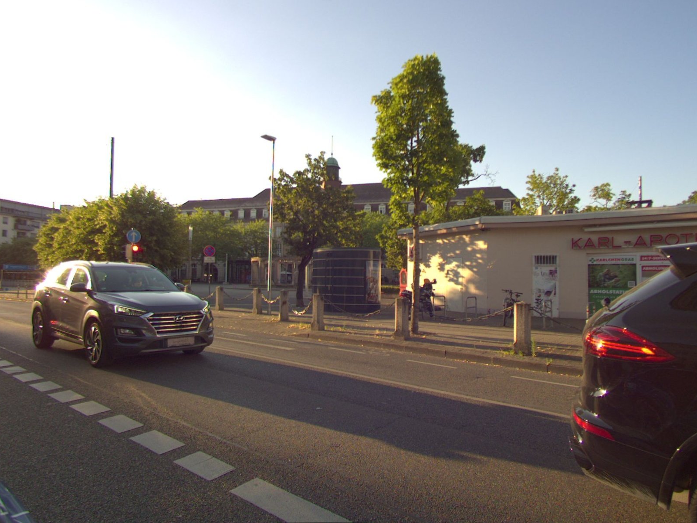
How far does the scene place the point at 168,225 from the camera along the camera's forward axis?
29.0 metres

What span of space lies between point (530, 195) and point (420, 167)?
1038 inches

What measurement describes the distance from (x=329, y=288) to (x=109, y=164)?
2076cm

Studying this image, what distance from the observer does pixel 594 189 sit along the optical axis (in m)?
38.9

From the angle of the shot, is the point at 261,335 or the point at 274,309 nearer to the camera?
the point at 261,335

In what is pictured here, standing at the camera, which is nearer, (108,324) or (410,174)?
(108,324)

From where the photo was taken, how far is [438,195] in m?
11.6

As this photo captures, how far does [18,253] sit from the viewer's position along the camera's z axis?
66.1 metres

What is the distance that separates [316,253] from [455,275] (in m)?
6.44

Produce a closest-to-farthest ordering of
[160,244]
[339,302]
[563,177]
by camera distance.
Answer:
[339,302], [160,244], [563,177]

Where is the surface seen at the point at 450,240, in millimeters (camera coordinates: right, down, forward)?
(4714, -959, 20440)

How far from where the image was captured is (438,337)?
36.1 ft

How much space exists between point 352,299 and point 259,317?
3866mm

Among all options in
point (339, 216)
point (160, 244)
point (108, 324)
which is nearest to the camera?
point (108, 324)

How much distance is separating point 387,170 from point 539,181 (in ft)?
82.3

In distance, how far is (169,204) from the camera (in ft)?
98.0

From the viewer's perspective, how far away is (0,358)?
23.8 feet

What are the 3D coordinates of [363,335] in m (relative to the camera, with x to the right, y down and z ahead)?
(0.40, 1.90, 11.56)

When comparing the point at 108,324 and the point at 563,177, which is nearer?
the point at 108,324

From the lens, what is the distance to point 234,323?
1522 cm

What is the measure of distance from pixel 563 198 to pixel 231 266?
58820 mm

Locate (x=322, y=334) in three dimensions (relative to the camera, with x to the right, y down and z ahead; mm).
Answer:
(-705, 1927, 11732)

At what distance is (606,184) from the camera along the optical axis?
40046mm
